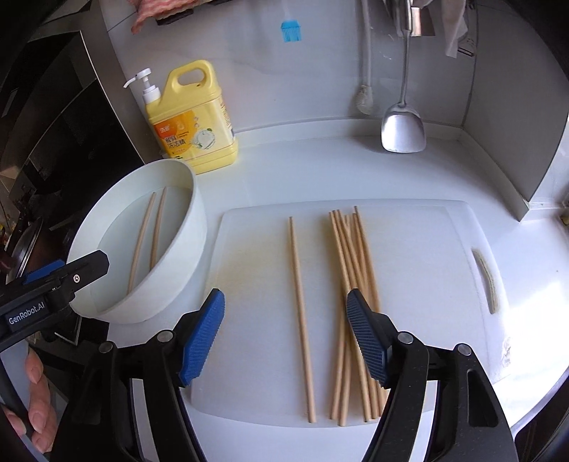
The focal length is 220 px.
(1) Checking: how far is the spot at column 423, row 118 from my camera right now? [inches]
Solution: 14.3
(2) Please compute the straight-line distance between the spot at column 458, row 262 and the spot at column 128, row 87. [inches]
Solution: 25.6
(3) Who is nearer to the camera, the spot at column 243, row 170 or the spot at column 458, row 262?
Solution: spot at column 458, row 262
